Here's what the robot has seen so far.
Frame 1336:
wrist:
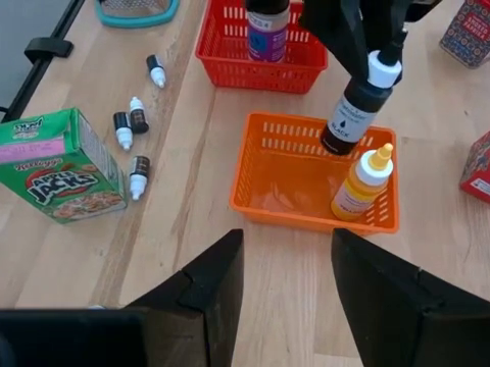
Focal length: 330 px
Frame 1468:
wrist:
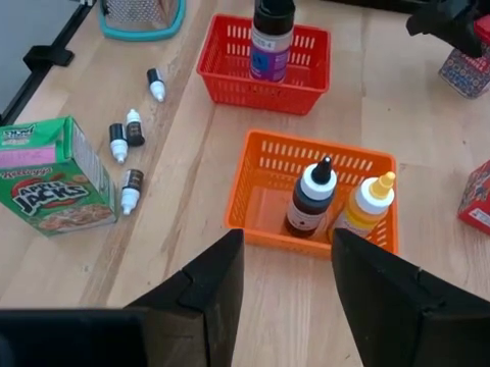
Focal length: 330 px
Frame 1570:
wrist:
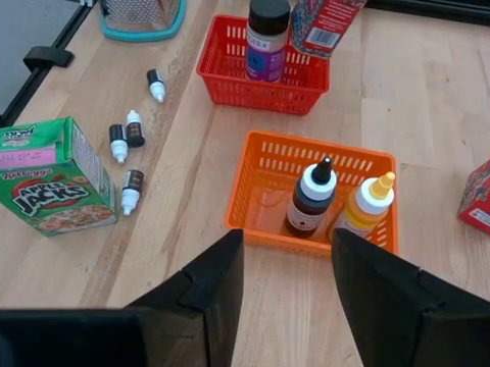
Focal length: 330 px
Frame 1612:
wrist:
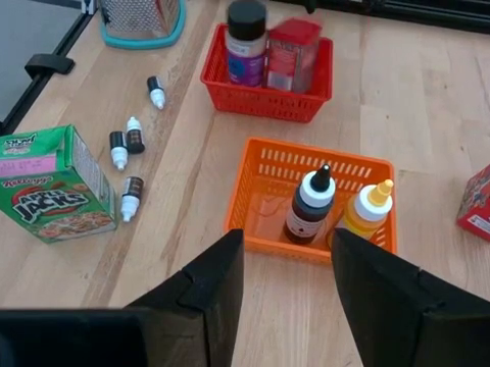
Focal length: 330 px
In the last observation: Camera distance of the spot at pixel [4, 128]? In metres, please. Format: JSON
{"answer_m": 0.408}

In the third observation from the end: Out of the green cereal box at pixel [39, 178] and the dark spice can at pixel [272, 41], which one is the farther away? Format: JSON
{"answer": "dark spice can"}

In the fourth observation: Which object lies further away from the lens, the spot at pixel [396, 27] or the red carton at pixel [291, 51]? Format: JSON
{"answer": "spot at pixel [396, 27]"}

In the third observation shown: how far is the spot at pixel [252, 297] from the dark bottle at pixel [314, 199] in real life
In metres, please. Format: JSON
{"answer_m": 0.117}

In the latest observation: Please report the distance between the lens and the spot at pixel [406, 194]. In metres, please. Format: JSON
{"answer_m": 0.379}

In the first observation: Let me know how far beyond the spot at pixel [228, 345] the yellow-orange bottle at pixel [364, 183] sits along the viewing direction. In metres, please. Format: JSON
{"answer_m": 0.194}

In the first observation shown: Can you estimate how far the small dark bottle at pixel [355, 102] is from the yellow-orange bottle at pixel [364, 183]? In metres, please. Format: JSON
{"answer_m": 0.067}

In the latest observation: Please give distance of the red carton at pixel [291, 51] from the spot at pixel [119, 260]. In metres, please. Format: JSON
{"answer_m": 0.286}

